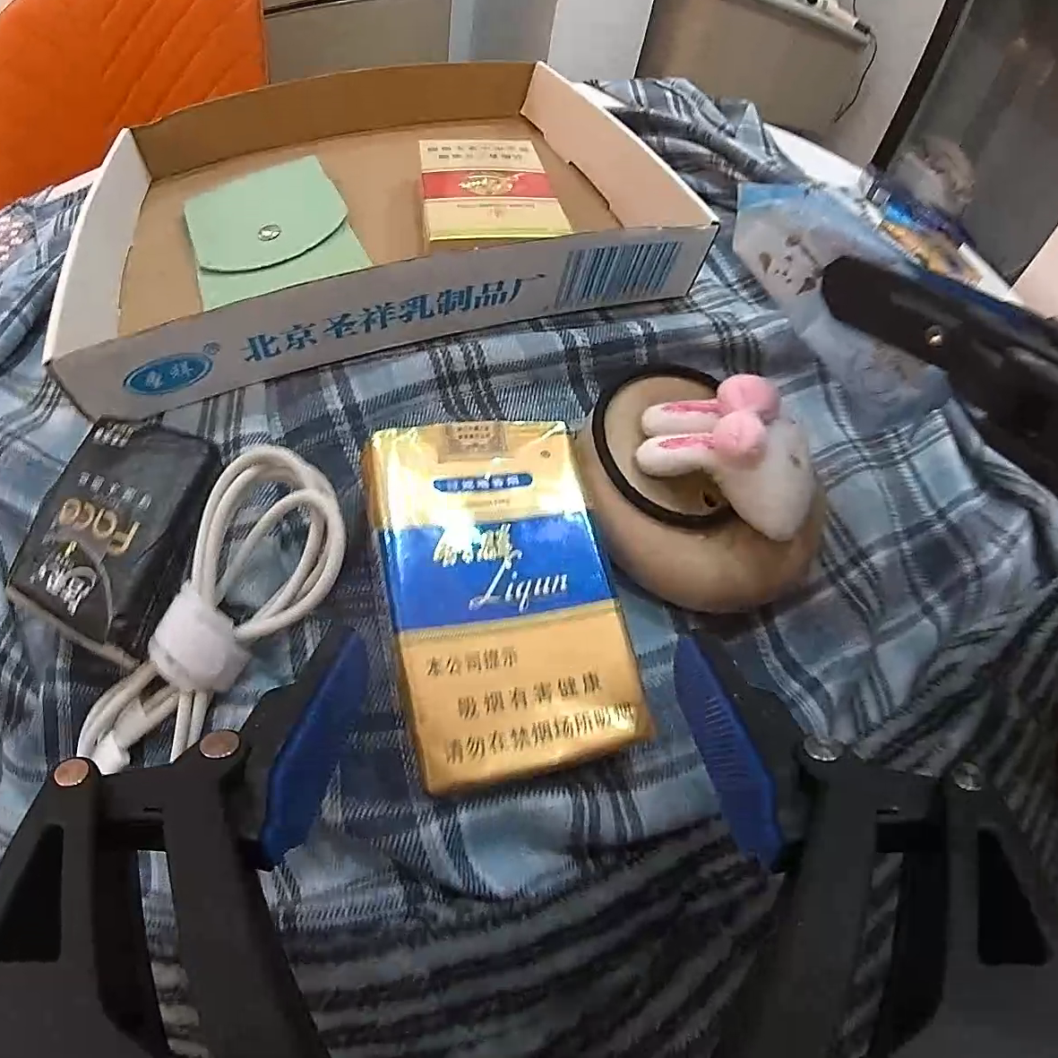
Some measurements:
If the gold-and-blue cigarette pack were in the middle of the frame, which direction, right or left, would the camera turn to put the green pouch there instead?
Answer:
left
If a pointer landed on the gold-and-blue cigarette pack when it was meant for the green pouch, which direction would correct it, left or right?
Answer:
left
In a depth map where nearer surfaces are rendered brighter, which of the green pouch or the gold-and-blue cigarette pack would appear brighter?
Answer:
the gold-and-blue cigarette pack
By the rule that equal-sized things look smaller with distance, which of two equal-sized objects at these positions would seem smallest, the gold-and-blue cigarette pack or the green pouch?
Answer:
the green pouch
